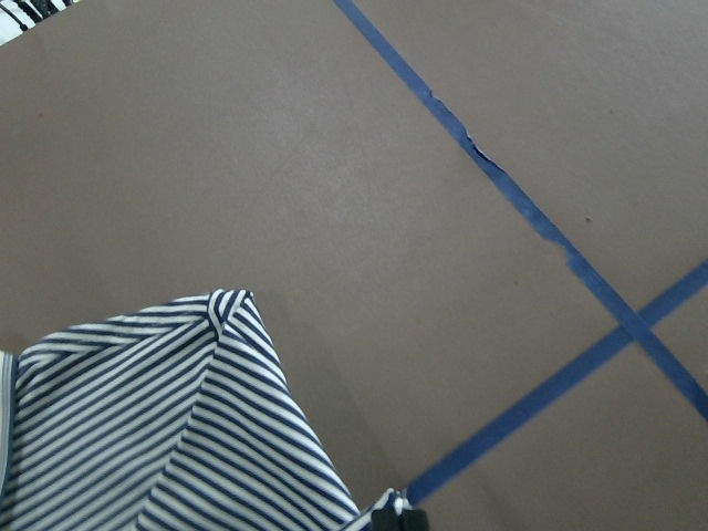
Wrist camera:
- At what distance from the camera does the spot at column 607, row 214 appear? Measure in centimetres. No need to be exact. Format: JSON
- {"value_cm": 28}
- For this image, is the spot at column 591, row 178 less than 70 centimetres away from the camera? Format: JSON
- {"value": true}
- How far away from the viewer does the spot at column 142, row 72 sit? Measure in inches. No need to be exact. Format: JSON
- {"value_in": 14}
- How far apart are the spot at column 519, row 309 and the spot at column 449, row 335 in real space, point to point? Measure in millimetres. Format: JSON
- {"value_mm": 40}
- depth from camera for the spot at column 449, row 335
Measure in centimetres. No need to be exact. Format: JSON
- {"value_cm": 27}
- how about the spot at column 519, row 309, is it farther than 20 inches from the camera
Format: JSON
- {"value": false}
